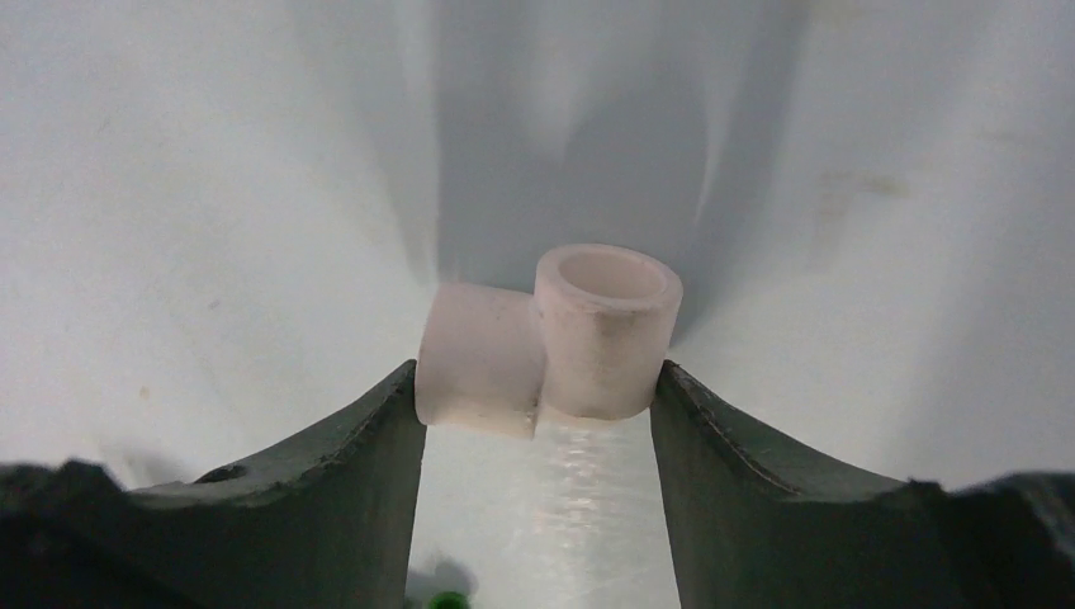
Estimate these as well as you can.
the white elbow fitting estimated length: 55 millimeters
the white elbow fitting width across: 39 millimeters
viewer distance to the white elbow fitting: 123 millimeters
